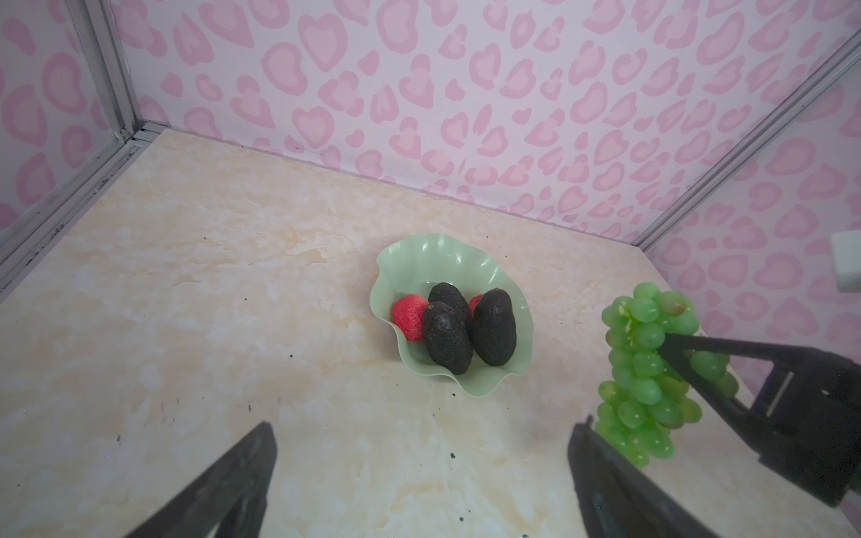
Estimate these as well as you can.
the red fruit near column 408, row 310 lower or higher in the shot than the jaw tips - higher
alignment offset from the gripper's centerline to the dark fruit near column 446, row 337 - right 3.3cm; down 12.6cm
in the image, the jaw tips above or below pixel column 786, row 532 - above
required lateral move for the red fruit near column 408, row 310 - left
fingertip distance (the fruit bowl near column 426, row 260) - 36.7cm
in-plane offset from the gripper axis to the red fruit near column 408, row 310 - left 1.0cm; down 11.9cm
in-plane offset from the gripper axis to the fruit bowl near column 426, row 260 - right 1.4cm; down 10.6cm
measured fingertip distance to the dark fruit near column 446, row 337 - 24.4cm
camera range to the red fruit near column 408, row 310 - 36.5cm
